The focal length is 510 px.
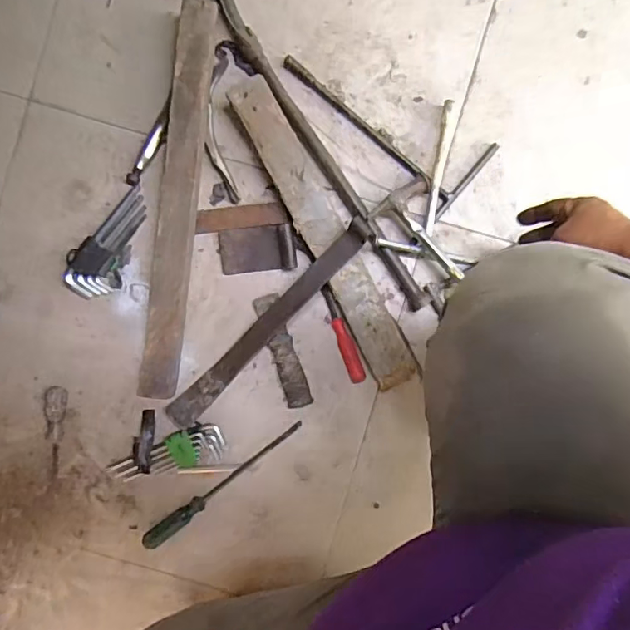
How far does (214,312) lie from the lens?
75.6 cm

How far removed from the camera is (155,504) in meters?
0.771

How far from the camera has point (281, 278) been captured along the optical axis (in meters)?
0.740

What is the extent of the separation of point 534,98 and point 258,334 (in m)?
0.510

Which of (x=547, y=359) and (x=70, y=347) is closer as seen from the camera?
(x=547, y=359)

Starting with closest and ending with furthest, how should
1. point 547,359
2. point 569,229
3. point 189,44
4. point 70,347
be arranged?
point 547,359 → point 569,229 → point 189,44 → point 70,347

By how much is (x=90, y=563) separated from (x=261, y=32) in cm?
79.4

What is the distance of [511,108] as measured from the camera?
0.704m

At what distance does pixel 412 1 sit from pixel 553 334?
611mm

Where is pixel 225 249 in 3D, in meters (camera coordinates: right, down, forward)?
(-0.123, -0.091, 0.737)

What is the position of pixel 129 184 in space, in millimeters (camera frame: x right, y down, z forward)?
(-262, -186, 759)

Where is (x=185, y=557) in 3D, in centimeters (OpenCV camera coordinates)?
(-18.4, 35.1, 75.8)

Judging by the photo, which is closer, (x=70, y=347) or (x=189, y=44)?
(x=189, y=44)

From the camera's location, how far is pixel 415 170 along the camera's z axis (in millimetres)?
712

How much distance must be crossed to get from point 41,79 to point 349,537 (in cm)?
79.4

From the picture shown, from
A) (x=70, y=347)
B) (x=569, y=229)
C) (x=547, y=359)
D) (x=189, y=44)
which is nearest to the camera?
(x=547, y=359)

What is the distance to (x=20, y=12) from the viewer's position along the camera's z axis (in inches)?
30.61

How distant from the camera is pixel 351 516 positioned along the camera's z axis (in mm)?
734

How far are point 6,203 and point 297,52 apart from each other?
0.466 metres

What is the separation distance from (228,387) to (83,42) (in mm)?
538

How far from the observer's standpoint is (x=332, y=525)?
2.421ft

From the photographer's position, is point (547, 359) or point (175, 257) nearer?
point (547, 359)

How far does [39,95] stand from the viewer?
0.779m
